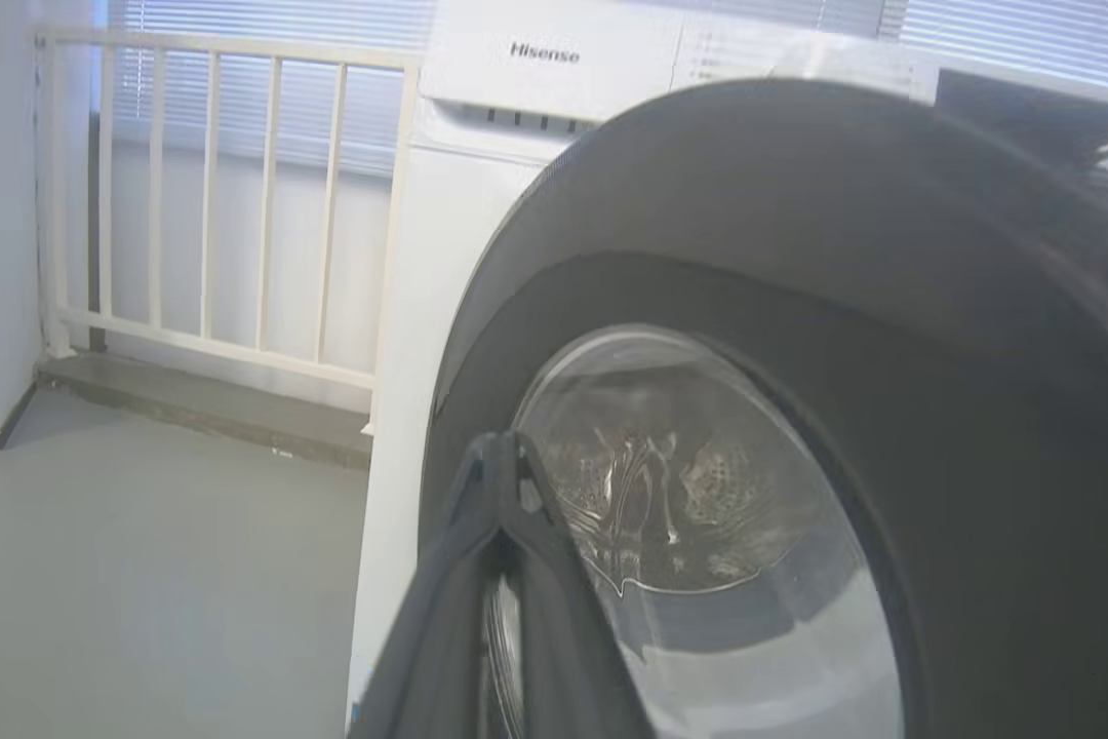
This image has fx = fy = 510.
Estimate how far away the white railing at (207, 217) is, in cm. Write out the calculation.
Real size ≈ 79.1 cm
Edges: (190, 350), (230, 38)
Apparent size = √((230 − 190)² + (350 − 38)²) = 315 px
Distance = focal length × real size ÷ apparent size = 510 × 79.1 ÷ 315 = 128.1 cm
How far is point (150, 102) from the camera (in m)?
1.246
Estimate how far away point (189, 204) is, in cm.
131.2
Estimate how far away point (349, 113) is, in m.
1.181
